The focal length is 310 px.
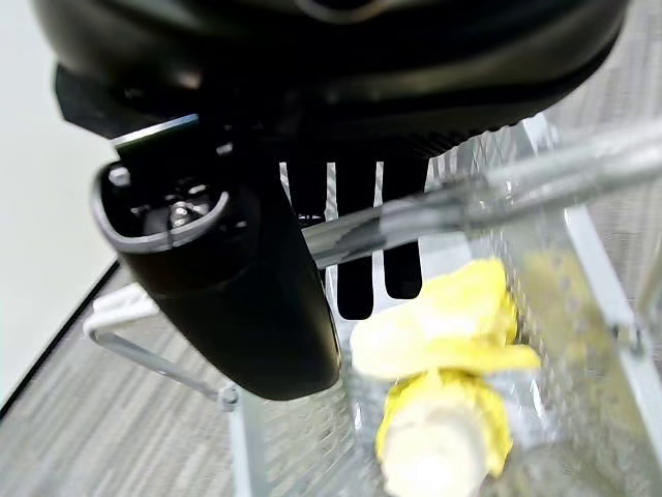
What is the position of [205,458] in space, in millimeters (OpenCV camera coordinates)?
(-347, 553, 870)

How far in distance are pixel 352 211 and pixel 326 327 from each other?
0.158 ft

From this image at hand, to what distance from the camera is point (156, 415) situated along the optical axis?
106.0cm

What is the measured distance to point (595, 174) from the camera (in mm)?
115

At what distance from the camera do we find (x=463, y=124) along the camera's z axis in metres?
0.06

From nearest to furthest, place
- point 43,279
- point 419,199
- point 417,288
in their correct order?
point 419,199 → point 417,288 → point 43,279

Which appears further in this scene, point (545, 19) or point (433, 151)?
point (433, 151)

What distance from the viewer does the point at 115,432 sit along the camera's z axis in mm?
1120

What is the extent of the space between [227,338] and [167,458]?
1.15 metres

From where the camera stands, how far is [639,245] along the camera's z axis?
61.6cm

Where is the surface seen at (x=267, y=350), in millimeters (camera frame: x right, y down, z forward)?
(-14, 20, 67)

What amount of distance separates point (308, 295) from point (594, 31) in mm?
67

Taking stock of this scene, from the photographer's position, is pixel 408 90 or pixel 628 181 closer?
pixel 408 90

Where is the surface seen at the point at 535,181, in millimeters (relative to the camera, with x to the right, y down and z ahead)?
(76, -29, 117)

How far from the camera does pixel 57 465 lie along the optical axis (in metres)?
1.18

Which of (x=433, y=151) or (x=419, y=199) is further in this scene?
(x=419, y=199)

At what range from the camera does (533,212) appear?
0.12 metres

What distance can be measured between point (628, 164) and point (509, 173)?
0.04 metres

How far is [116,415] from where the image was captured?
3.833ft

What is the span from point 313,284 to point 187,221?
1.09 inches

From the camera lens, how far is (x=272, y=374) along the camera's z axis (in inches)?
2.91

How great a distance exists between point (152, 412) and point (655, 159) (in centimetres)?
133.6

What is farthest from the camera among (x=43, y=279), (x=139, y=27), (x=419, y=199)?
(x=43, y=279)
